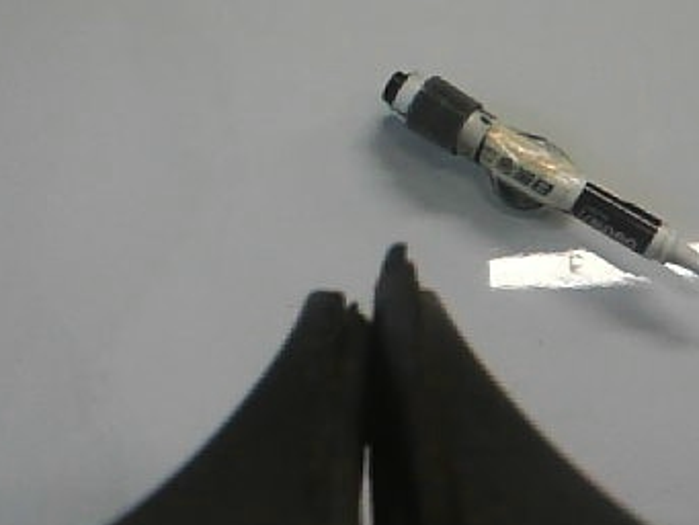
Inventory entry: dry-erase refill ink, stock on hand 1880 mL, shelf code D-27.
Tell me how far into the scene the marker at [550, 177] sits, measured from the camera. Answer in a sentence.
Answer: It's 35 cm away.
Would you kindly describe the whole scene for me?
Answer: A slim black and white object that looks like a marker, with printed labels, lies diagonally at the upper right on a smooth, pale grey surface. Two dark, tapered gripper fingers reach up from the bottom edge, with their tips close together. A bright patch of reflected light shows on the surface below the object.
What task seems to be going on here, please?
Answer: The gripper may be about to pick up the marker-like object, though it isn't holding it yet.
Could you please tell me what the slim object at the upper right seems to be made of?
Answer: Mostly plastic, it seems
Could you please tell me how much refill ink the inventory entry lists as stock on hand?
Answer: The entry lists 1880 mL of refill ink on hand.
